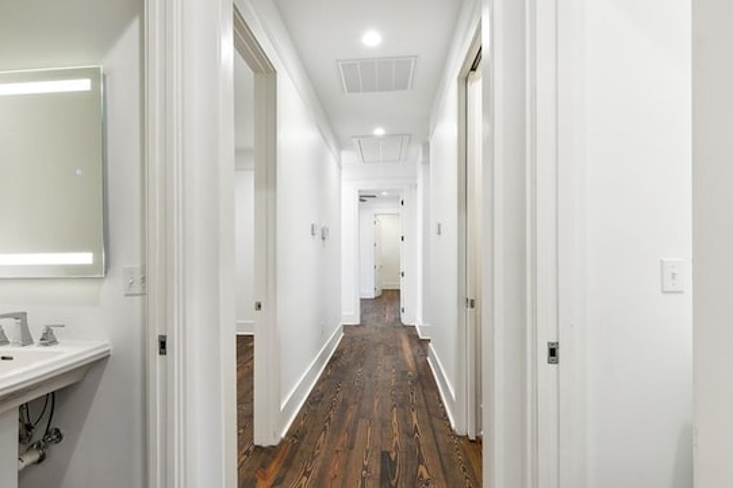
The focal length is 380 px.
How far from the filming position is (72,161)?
1.42 metres

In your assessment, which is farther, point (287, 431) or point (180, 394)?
point (287, 431)

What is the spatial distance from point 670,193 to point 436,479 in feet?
5.59

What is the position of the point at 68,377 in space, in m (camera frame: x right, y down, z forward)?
(-1.04, 0.47, 1.26)

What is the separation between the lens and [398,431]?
8.46 feet

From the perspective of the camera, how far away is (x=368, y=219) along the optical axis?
951 cm

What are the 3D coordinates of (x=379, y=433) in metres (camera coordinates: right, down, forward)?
(0.08, 1.27, 2.54)

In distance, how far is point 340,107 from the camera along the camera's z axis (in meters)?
3.82

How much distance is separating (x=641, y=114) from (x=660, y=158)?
0.16 m

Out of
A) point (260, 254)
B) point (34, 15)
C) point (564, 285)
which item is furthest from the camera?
point (260, 254)

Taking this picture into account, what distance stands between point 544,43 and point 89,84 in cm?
158

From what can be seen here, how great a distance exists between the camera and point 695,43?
0.40m

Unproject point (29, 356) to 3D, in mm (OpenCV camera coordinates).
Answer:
(-1224, 407, 1301)

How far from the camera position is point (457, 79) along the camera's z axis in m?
2.63

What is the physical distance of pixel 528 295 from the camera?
4.01 ft

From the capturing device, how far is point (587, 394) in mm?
1326

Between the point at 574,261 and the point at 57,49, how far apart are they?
2011 millimetres

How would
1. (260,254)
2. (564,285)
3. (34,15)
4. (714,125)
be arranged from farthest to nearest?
1. (260,254)
2. (34,15)
3. (564,285)
4. (714,125)

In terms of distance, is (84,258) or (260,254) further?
(260,254)

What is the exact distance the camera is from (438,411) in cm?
293

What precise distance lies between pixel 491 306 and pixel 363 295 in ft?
27.6

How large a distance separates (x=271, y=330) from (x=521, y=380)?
154 centimetres

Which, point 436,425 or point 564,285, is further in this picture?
point 436,425
